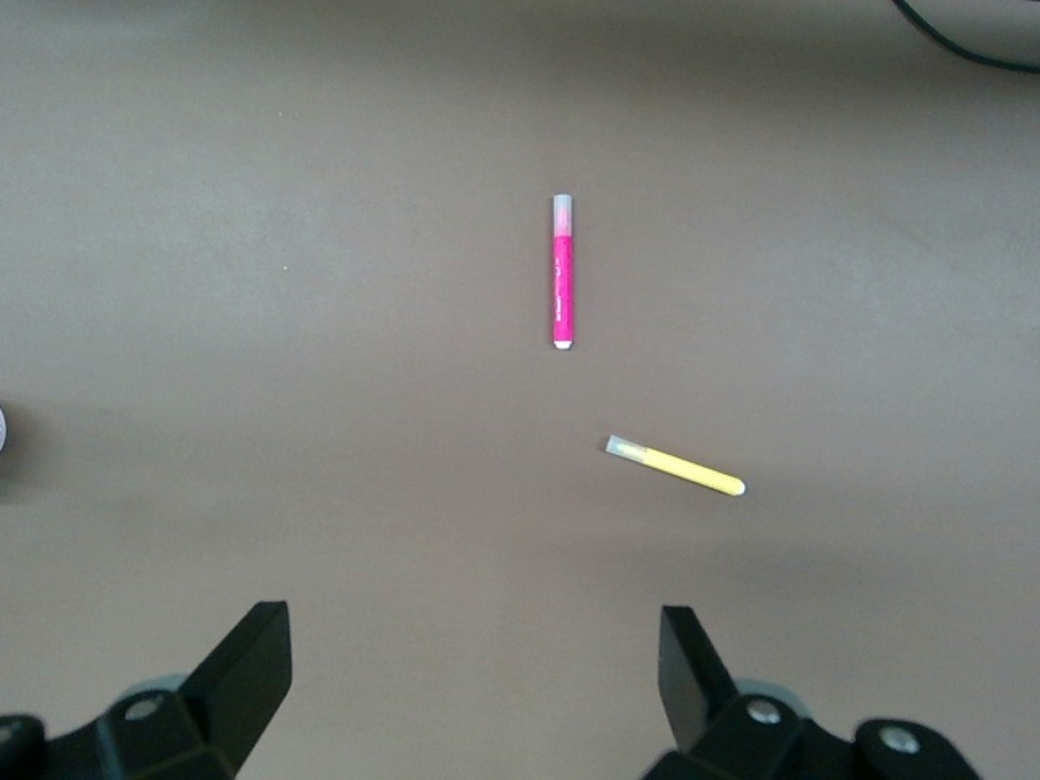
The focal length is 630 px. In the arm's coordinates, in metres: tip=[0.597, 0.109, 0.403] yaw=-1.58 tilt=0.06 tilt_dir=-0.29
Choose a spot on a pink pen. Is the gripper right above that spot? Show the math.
Pink pen: pixel (561, 203)
Spot straight below the gripper: (500, 432)
Gap right in the image ≈ 0.055 m
Gap up in the image ≈ 0.200 m
Image right, in the arm's axes = (cos(yaw), sin(yaw)) = (cos(-1.58), sin(-1.58)) = (-0.009, -1.000)
Image up, in the arm's axes = (-sin(yaw), cos(yaw)) = (1.000, -0.009)
Move = gap right × image right + gap up × image up = 0.055 × (-0.009, -1.000) + 0.200 × (1.000, -0.009) = (0.200, -0.057) m
New position = tip + move = (0.597, 0.109) + (0.200, -0.057) = (0.797, 0.052) m
Length of the move = √(0.200² + (-0.057)²) = 0.208 m
Lined up (within 0.02 m)? 0.208 ≥ 0.02, so no
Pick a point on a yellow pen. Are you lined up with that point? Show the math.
Yellow pen: pixel (637, 454)
Spot straight below the gripper: (500, 432)
Gap right in the image ≈ 0.122 m
Gap up in the image ≈ -0.021 m
Image right, in the arm's axes = (cos(yaw), sin(yaw)) = (cos(-1.58), sin(-1.58)) = (-0.009, -1.000)
Image up, in the arm's axes = (-sin(yaw), cos(yaw)) = (1.000, -0.009)
Move = gap right × image right + gap up × image up = 0.122 × (-0.009, -1.000) + (-0.021) × (1.000, -0.009) = (-0.022, -0.122) m
New position = tip + move = (0.597, 0.109) + (-0.022, -0.122) = (0.575, -0.013) m
Length of the move = √((-0.022)² + (-0.122)²) = 0.124 m
Lined up (within 0.02 m)? 0.124 ≥ 0.02, so no
